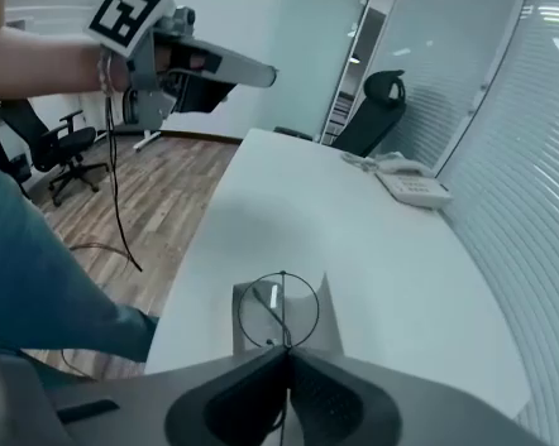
Seen from the camera, the spot at column 372, row 272 lies at a depth of 9.5 in.
Seen from the camera, the spot at column 268, row 223 lies at a depth of 10.9 in.
Seen from the camera, the spot at column 302, row 223 lies at a depth of 11.6 in.
Seen from the camera, the spot at column 349, row 147 lies at a depth of 35.2 in.
